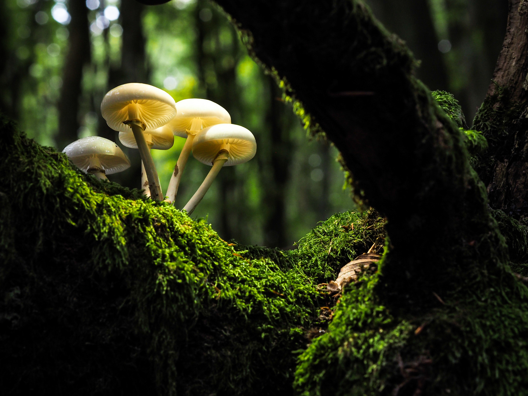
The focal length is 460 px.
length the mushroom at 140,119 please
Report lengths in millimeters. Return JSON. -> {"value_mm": 76}
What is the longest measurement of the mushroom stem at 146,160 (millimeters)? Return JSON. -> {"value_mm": 52}
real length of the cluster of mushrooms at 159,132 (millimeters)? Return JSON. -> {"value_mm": 128}
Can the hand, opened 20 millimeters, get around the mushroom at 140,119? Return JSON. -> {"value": false}
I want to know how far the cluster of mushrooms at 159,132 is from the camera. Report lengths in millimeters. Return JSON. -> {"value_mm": 338}
